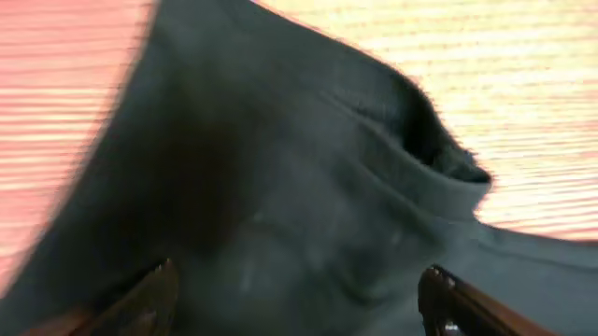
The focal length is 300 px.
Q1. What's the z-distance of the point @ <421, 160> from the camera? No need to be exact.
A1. 14cm

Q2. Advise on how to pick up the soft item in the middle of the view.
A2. Pinch a raised fold or edge of the material between the gripper tips and lift slowly so it doesn't slip or bunch up.

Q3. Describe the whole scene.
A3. A dark, wrinkled piece of fabric lies across a light wood-grained surface, covering much of the view. The wood looks more reddish on the left and paler on the right. The image is blurry, and two dark gripper tips show at the bottom edge.

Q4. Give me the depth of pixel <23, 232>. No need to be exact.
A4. 12cm

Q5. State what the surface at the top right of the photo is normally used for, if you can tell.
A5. It looks like a wooden tabletop or similar flat surface, which is normally used to rest things on.

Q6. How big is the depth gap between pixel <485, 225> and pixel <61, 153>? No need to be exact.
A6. 3cm

